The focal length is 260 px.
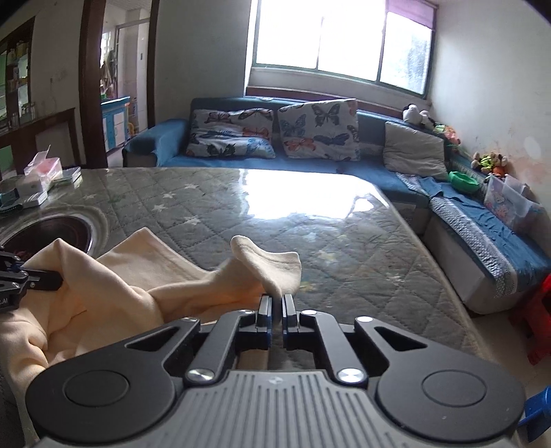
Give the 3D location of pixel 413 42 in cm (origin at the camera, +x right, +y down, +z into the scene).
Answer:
(147.4, -214.2, 184.7)

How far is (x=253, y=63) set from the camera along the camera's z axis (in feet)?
6.88

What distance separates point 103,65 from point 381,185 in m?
3.51

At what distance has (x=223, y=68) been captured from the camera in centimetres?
159.0

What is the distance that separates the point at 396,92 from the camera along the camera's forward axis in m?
2.16

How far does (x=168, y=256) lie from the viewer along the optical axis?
0.27 meters

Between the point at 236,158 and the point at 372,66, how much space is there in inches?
75.08

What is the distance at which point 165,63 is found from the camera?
148.7 centimetres

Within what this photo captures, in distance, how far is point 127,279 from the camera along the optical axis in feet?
0.79

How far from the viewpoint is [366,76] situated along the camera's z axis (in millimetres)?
2167

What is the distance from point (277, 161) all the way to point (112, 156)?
208.0cm

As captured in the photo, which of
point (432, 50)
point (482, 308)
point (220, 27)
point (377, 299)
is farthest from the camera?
point (432, 50)

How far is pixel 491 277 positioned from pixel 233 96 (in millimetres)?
2061

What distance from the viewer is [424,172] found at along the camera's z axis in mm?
1664

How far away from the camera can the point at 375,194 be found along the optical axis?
1.597 ft

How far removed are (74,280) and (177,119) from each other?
5.894 feet

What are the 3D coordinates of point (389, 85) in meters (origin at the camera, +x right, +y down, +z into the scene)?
(1.203, -1.651, 2.179)

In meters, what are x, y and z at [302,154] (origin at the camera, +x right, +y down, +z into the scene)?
(0.171, -0.581, 1.672)

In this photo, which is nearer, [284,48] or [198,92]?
[198,92]

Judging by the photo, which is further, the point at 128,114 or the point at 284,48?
the point at 128,114

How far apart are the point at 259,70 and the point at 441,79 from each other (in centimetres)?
191.1

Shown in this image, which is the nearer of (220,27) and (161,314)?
(161,314)

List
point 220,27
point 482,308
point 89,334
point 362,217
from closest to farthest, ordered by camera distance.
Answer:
point 89,334, point 362,217, point 482,308, point 220,27
